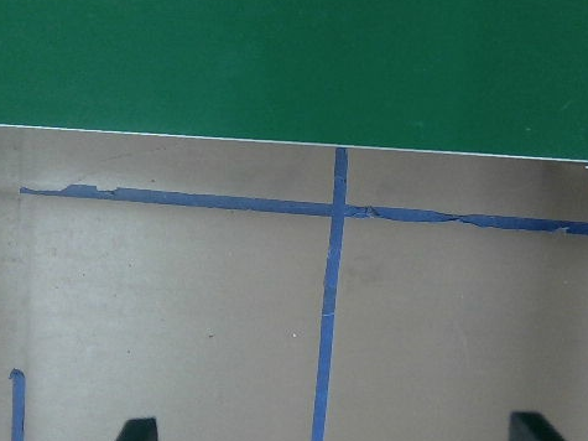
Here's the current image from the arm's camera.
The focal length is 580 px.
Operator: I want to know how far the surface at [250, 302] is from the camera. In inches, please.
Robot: 18.1 inches
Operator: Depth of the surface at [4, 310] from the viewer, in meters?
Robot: 0.459 meters
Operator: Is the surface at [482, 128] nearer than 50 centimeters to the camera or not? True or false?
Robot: True
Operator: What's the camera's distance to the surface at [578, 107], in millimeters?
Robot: 377 millimeters
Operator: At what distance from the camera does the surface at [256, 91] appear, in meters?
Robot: 0.371 meters
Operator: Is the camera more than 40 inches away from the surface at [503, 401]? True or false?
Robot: False
